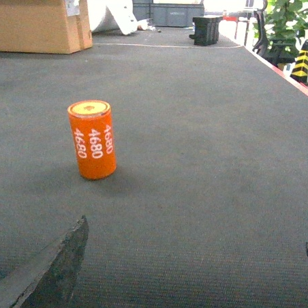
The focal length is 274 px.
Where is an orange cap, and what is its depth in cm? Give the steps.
Location: (91, 140)
Opposite edges: (88, 100), (97, 179)
Apparent size = sqrt((97 - 88)**2 + (179 - 100)**2) = 80 px
Actual size ~ 9.5 cm
Depth = focal length * actual size / apparent size = 274 * 9.5 / 80 = 32.5 cm
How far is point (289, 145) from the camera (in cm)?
43.5
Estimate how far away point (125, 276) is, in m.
0.23
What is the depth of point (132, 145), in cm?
41.8
